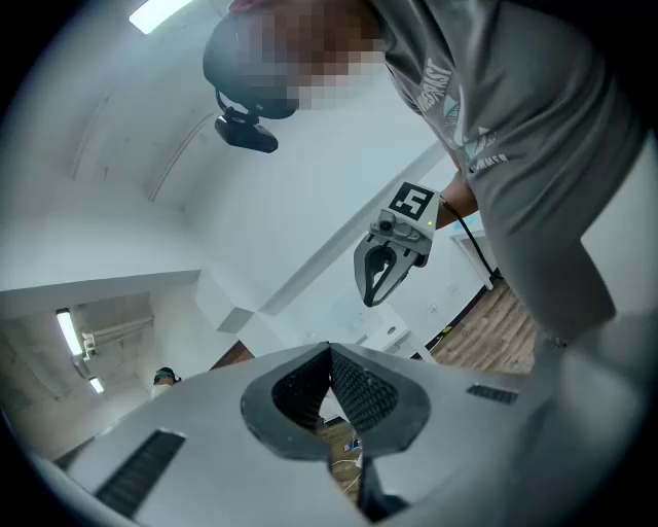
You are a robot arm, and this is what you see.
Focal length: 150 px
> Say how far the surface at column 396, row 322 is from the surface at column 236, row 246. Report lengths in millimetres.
Approximately 1341 millimetres.
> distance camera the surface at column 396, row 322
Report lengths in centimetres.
Its depth is about 88.5 centimetres.
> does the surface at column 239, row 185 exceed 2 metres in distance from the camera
no
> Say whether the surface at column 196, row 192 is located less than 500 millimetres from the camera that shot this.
no
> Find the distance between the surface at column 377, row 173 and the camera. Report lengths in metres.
I'd say 1.021 metres.
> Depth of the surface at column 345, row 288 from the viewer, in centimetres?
Looks like 125.1 centimetres.
